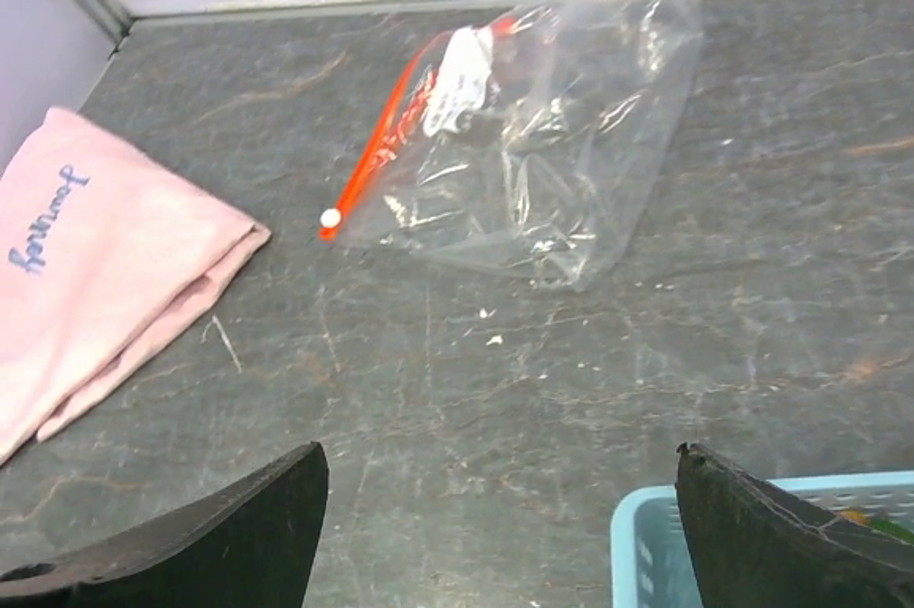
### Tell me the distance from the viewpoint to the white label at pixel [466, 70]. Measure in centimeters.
48.2cm from the camera.

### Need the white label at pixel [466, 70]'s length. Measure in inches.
Best guess, 3.3in.

